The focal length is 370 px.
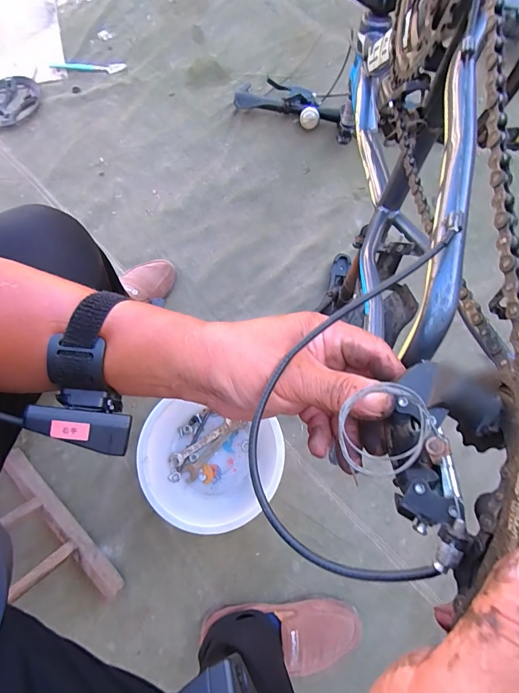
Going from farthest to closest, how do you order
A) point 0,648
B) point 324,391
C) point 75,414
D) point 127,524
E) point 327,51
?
point 327,51, point 127,524, point 0,648, point 75,414, point 324,391

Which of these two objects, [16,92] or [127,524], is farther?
[16,92]

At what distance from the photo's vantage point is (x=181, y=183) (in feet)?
2.948

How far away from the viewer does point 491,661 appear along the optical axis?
0.119 m

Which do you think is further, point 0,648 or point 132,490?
point 132,490

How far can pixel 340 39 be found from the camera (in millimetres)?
953

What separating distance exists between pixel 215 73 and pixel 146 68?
192 millimetres

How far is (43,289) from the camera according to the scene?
0.250 m

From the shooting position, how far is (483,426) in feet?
0.618

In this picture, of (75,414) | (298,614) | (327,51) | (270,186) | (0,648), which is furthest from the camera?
(327,51)

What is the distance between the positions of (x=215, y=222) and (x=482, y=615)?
0.844 meters

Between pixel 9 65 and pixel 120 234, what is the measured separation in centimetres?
65.4

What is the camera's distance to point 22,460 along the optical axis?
0.712m

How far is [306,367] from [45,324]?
0.171 m

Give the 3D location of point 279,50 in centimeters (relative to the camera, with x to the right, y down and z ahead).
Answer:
(5.1, -76.5, 96.3)

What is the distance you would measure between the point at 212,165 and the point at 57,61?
55.0 centimetres

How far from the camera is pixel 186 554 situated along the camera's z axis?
0.673m

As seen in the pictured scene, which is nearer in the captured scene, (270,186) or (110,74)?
(270,186)

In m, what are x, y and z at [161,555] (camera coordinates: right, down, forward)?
(-0.176, 0.374, 0.671)

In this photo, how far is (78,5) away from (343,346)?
144.9cm

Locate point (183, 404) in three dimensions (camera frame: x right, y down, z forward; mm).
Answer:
(-153, 115, 746)

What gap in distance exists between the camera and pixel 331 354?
0.792 ft

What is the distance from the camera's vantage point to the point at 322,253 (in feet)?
2.679
